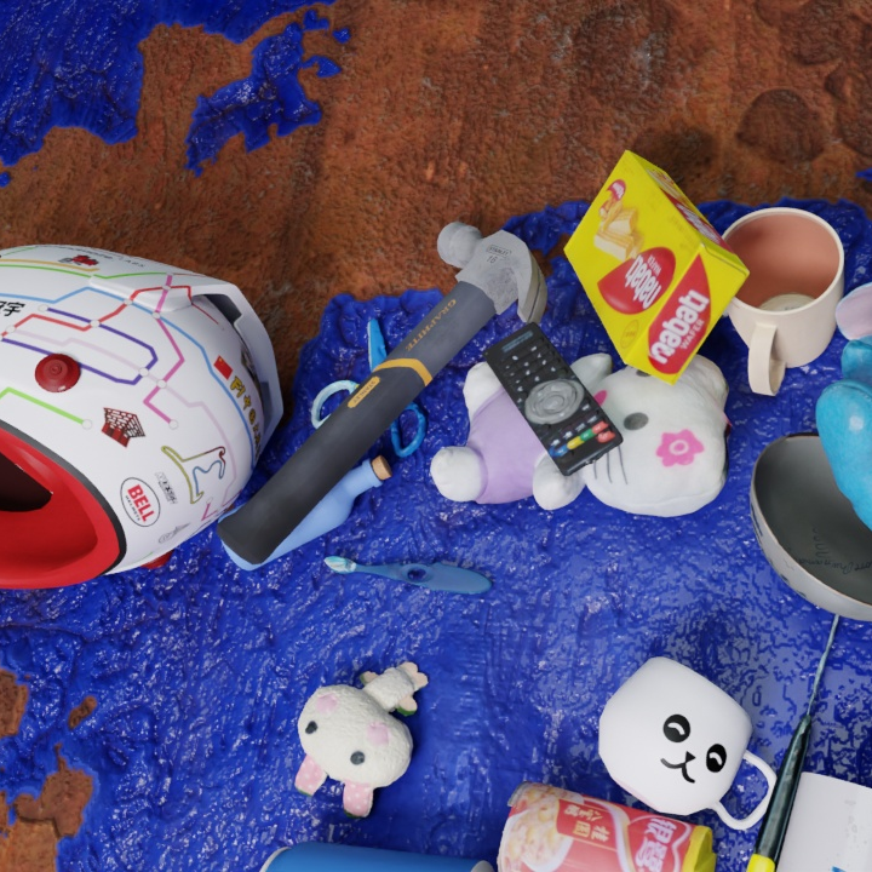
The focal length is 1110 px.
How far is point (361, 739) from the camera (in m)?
0.737
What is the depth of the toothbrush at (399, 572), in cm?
81.2
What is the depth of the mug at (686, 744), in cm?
69.0
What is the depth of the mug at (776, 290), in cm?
77.0
